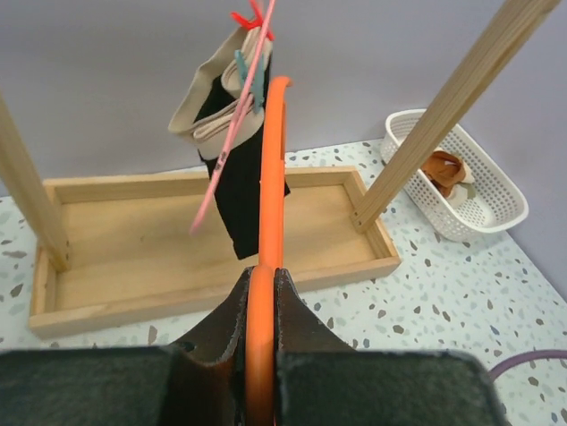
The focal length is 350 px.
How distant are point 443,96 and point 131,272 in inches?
20.70

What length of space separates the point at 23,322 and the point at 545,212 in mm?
989

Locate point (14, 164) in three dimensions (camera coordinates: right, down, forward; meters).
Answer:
(-0.260, -0.047, 0.338)

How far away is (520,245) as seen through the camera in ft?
2.683

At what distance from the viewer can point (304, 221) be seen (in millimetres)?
685

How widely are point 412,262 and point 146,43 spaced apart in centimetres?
60.2

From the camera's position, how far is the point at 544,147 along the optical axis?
29.01 inches

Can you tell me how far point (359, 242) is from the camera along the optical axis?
2.261 ft

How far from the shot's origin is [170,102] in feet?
1.829

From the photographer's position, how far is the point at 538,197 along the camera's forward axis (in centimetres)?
76.4

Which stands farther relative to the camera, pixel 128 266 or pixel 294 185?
pixel 294 185

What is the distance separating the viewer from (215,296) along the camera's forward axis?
0.509 meters

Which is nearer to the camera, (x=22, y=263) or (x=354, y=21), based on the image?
(x=22, y=263)

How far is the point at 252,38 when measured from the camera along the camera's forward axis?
1.143ft

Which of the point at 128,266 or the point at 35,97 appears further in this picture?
the point at 128,266

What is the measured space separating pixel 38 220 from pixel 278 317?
1.394 feet

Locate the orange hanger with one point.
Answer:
[271, 159]

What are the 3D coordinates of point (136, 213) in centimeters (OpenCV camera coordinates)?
(-25.4, 0.1, 60.4)
